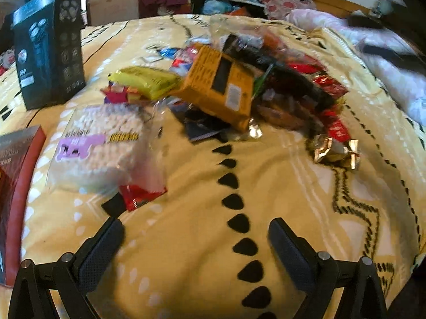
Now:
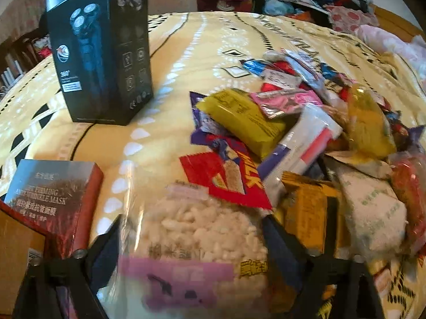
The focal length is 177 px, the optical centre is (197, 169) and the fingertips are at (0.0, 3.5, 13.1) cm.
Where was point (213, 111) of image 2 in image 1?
[119, 78]
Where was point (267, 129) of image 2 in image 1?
[155, 80]
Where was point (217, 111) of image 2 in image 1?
[121, 77]
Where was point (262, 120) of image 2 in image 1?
[153, 77]
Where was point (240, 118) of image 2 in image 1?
[137, 77]
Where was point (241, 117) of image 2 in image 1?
[137, 77]
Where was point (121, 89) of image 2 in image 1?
[60, 77]
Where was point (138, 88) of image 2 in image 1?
[73, 77]
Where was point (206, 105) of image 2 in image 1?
[115, 76]
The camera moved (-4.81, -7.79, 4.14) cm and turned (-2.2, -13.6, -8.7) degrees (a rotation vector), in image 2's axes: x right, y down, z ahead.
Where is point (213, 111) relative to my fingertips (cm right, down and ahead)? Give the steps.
Match in image 1: (119, 78)
Lens distortion: too large to triangulate
Depth by eye ~ 15.2 cm
Right of the camera ~ 1.4 cm
Down from the camera ~ -5.2 cm
Offset = (right, down, depth) - fingertips = (1.4, -5.2, 15.2) - (0.0, 3.5, 13.1) = (1.4, -8.7, 2.1) cm
Would closing now pinch that exact spot? no
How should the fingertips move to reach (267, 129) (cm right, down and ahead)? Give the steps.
Match in image 1: (155, 80)
Lens distortion: too large to triangulate
Depth by eye ~ 14.2 cm
Right of the camera ~ 6.0 cm
Down from the camera ~ -3.4 cm
Offset = (right, down, depth) - fingertips = (6.0, -3.4, 14.2) - (0.0, 3.5, 13.1) = (6.0, -6.9, 1.1) cm
Would closing now pinch that exact spot? no
